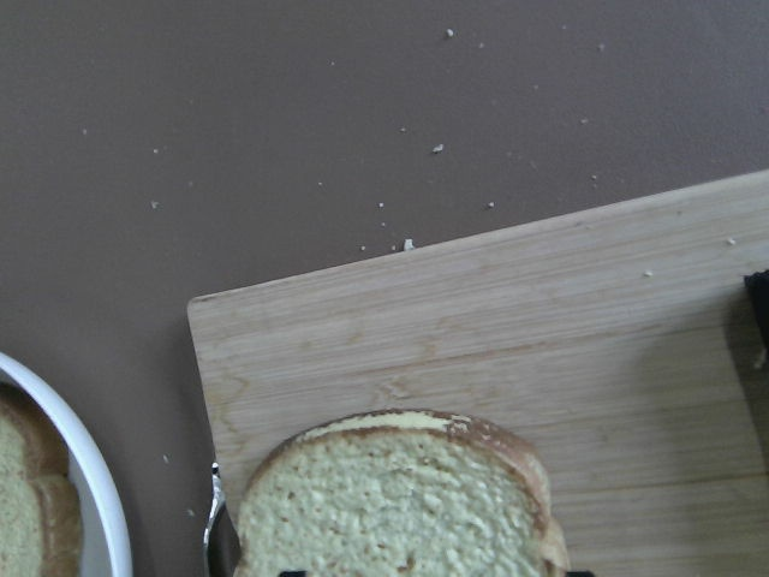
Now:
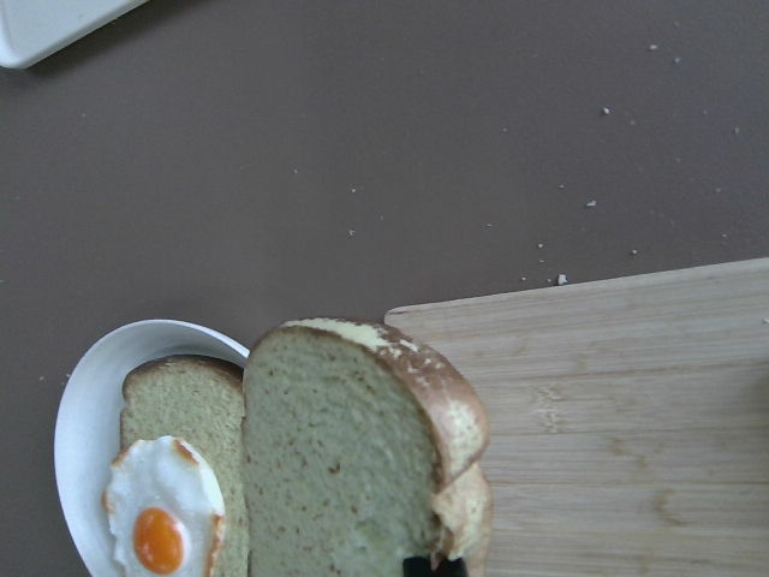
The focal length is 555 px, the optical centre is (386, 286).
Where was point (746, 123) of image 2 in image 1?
[609, 38]
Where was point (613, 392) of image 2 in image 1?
[470, 381]
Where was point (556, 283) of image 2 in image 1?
[401, 249]
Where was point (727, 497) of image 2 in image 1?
[617, 507]
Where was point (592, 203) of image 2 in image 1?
[440, 148]
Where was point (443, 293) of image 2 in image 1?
[269, 273]
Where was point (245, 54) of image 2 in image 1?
out of view
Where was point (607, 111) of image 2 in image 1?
[451, 33]
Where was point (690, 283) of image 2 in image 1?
[553, 233]
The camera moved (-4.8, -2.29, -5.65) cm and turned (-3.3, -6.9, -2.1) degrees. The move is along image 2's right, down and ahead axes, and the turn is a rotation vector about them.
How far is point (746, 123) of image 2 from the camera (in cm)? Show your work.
Same point in image 1: (609, 38)
Lens distortion: small
With the camera's turn undone = (609, 38) rotated by (3.3, 6.9, 2.1) degrees = (710, -8)
Disparity in y = -8 − 123 = -131 px
Pixels from centre = -8 − 286 = -294 px
Depth = (focal length × move down − pixels from centre × move ahead) / disparity = (555 × (-2.29) − (-294) × (-5.65)) / (-131) = (-1270.95 − 1661.1) / (-131) = -2932.05 / (-131) = 22.4 cm
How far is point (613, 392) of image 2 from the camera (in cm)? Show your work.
Same point in image 1: (470, 381)
Lens distortion: small
With the camera's turn undone = (470, 381) rotated by (3.3, 6.9, 2.1) degrees = (536, 355)
Disparity in x = 536 − 613 = -77 px
Pixels from centre = 536 − 386 = 150 px
Depth = (focal length × move right − pixels from centre × move ahead) / disparity = (555 × (-4.8) − 150 × (-5.65)) / (-77) = (-2664 − (-847.5)) / (-77) = -1816.5 / (-77) = 23.6 cm
